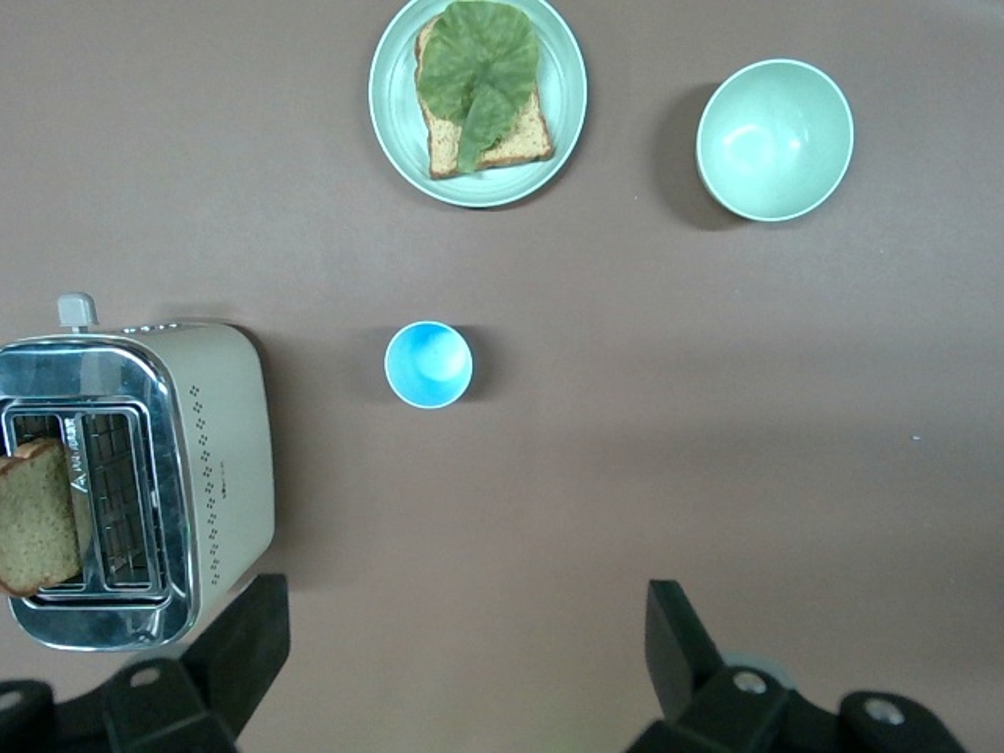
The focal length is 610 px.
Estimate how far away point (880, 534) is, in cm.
63.4
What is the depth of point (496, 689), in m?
0.671
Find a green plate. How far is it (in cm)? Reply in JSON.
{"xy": [396, 113], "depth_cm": 56.7}
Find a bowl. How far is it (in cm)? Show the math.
Position in the image: (775, 132)
Opposite edges: (774, 60), (774, 220)
Apparent span = 220 - 60 = 160 px
Physical span: about 13.4 cm
Depth = focal length * physical span / apparent span = 610 * 13.4 / 160 = 51.1 cm
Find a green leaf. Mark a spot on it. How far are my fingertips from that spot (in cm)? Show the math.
Where the fingertips would meet: pixel (468, 613), depth: about 16.4 cm
Green leaf: pixel (482, 50), depth: about 54.1 cm
Forward = object depth - fingertip depth = 54.1 - 16.4 = 37.7 cm
Right of the fingertips: about -1.2 cm
Down from the fingertips: about -36.0 cm
Distance = sqrt(forward^2 + right^2 + down^2) = sqrt(37.7^2 + (-1.2)^2 + (-36.0)^2) = 52.1 cm
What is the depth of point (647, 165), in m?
0.580
